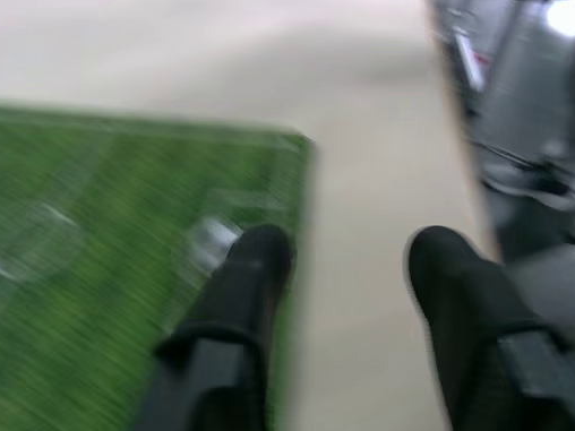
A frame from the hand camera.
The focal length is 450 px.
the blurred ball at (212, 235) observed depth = 20.4cm
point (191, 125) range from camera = 26.6cm
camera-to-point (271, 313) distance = 8.9cm
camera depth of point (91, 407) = 15.1cm
